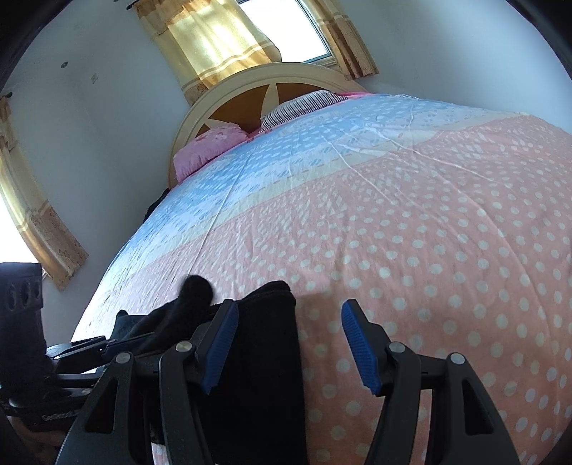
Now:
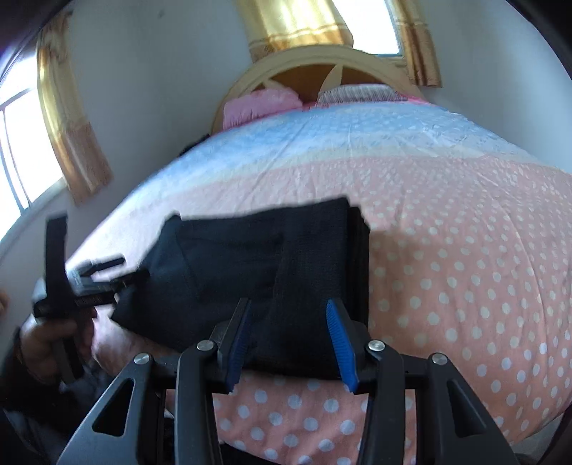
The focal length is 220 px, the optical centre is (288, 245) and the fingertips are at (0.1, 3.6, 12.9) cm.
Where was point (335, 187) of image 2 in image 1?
[272, 237]
